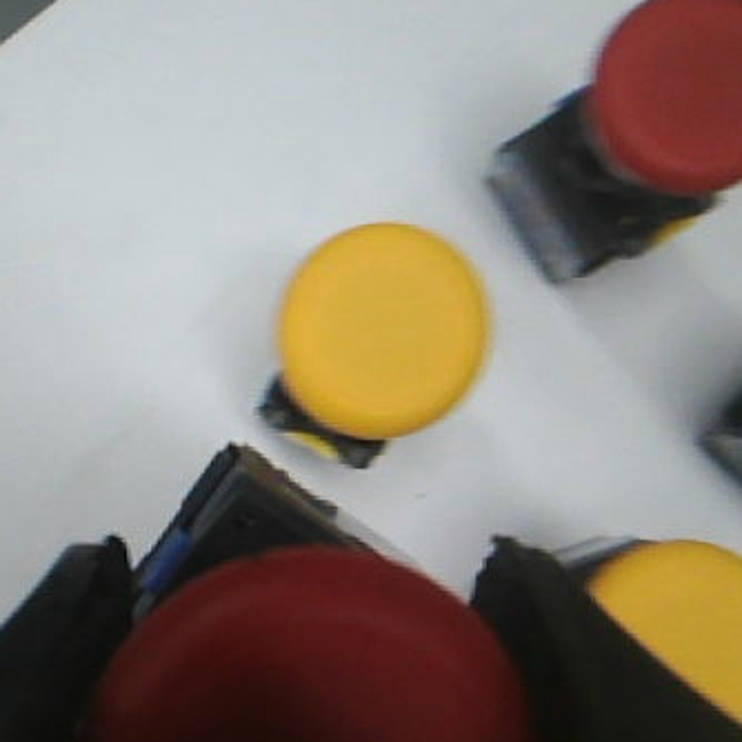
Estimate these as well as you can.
If a robot mixed up left and right and fetched what it thought was the right one of the red button at (694,87) and the yellow button at (383,325) in this image, which would it bring, the yellow button at (383,325) or the red button at (694,87)? Answer: the yellow button
If we want the yellow button at (383,325) and the red button at (694,87) less likely to touch, which way should the red button at (694,87) be nudged sideways in the picture, right or left? Answer: right
